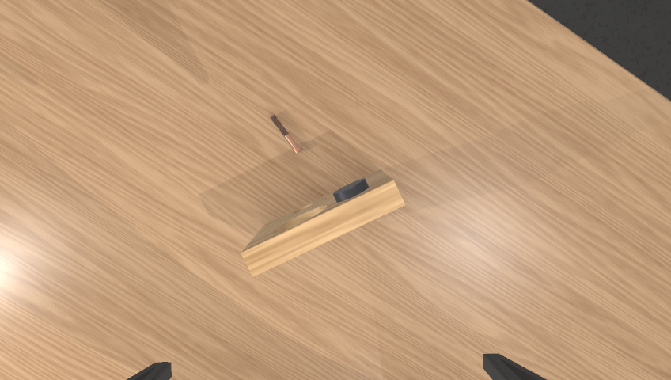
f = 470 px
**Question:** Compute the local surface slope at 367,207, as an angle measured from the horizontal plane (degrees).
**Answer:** 0

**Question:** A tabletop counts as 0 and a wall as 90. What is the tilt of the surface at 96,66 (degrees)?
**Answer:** 0

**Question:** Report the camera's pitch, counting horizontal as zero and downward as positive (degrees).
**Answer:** 83

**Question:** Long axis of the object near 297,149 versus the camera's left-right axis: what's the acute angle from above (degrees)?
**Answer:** 53

